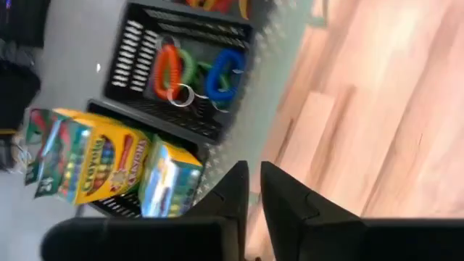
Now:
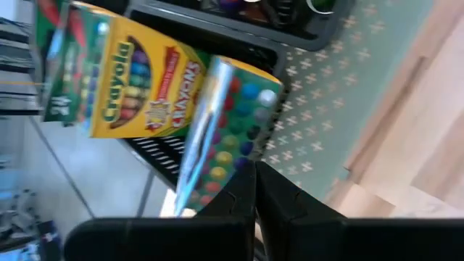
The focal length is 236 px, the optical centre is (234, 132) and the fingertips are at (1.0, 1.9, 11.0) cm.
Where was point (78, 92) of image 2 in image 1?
[61, 173]
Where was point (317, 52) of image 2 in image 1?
[218, 145]
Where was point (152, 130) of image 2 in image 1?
[114, 191]
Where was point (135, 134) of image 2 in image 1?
[102, 196]
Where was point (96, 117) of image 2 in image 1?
[78, 191]
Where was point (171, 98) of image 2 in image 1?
[127, 166]
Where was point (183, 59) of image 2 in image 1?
[135, 139]
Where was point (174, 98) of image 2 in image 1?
[129, 166]
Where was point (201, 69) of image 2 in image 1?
[148, 142]
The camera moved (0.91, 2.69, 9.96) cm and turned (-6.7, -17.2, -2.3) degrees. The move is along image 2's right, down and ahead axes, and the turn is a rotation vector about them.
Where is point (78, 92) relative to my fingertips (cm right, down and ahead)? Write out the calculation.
Match in image 1: (61, 173)
Lens distortion: small
Corrected for the turn = (61, 173) rotated by (6.7, 17.2, 2.3) degrees = (153, 136)
Shift in x = 153 - 78 = 75 px
Pixels from centre = 153 - 234 = -81 px
Depth = (focal length × move right - pixels from centre × move ahead) / shift = (236 × 0.91 - (-81) × 9.96) / 75 = (214.76 - (-806.76)) / 75 = 1021.52 / 75 = 13.6 cm
Right of the camera = (x - centre x) × depth / focal length = (78 - 234) × 13.6 / 236 = -9.0 cm
Down from the camera = (y - centre y) × depth / focal length = (92 - 132) × 13.6 / 236 = -2.3 cm
Offset = (right, down, depth) - fingertips = (-9.0, -2.3, 13.6) - (1.0, 1.9, 11.0) = (-10.0, -4.2, 2.6) cm
Between the fingers? no
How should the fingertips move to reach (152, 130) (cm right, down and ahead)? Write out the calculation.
Match in image 1: (114, 191)
Lens distortion: small
Corrected for the turn = (114, 191) rotated by (6.7, 17.2, 2.3) degrees = (193, 155)
Shift in x = 193 - 152 = 41 px
Pixels from centre = 193 - 234 = -41 px
Depth = (focal length × move right - pixels from centre × move ahead) / shift = (236 × 0.91 - (-41) × 9.96) / 41 = (214.76 - (-408.36)) / 41 = 623.12 / 41 = 15.2 cm
Right of the camera = (x - centre x) × depth / focal length = (152 - 234) × 15.2 / 236 = -5.3 cm
Down from the camera = (y - centre y) × depth / focal length = (130 - 132) × 15.2 / 236 = -0.1 cm
Offset = (right, down, depth) - fingertips = (-5.3, -0.1, 15.2) - (1.0, 1.9, 11.0) = (-6.3, -2.0, 4.2) cm
Between the fingers? no
